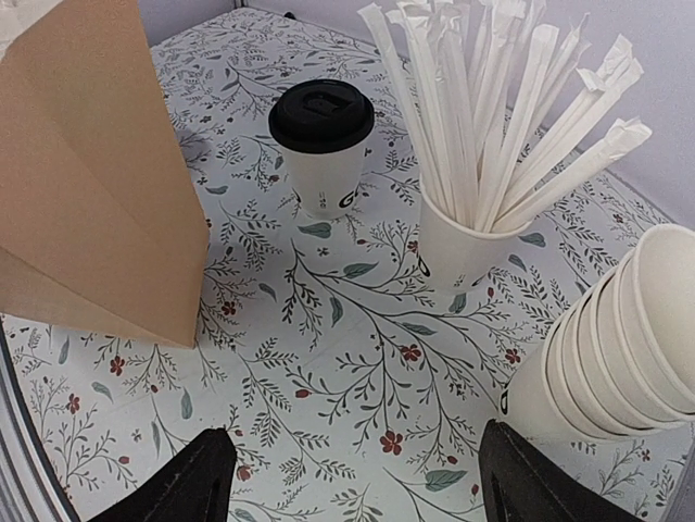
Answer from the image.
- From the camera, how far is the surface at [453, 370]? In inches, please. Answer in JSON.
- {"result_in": 11.3}
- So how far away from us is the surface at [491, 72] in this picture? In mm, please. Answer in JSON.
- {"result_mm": 188}
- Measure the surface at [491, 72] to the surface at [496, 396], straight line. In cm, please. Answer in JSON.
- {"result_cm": 24.1}
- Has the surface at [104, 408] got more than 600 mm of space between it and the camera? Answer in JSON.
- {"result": false}
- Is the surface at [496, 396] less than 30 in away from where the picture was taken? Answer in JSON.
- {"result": true}
